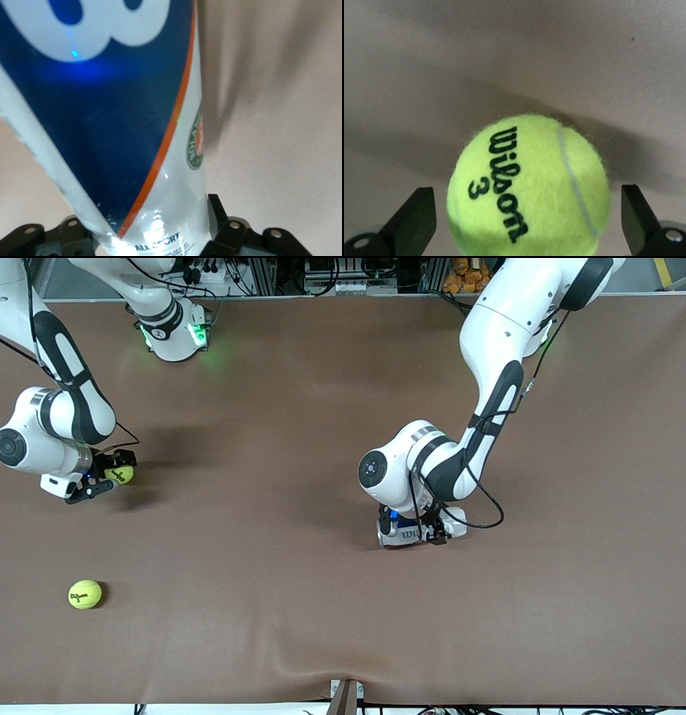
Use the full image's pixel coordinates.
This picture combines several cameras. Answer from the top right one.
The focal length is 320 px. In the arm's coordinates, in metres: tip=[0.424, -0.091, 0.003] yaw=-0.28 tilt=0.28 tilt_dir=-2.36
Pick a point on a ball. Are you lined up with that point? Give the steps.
Ball: pixel (528, 197)
Going straight down, the gripper lands at: (532, 186)
Gap right in the image ≈ 0.011 m
Gap up in the image ≈ 0.039 m (measured parallel to the ground, though from here the point appears below the landing spot)
Image right, in the arm's axes = (cos(yaw), sin(yaw)) = (cos(-0.28), sin(-0.28)) = (0.961, -0.276)
Image up, in the arm's axes = (-sin(yaw), cos(yaw)) = (0.276, 0.961)
Move = gap right × image right + gap up × image up = 0.011 × (0.961, -0.276) + 0.039 × (0.276, 0.961) = (0.021, 0.034) m
New position = tip + move = (0.424, -0.091) + (0.021, 0.034) = (0.445, -0.057) m
Length of the move = √(0.021² + 0.034²) = 0.040 m
Lined up (within 0.02 m)? 0.040 ≥ 0.02, so no
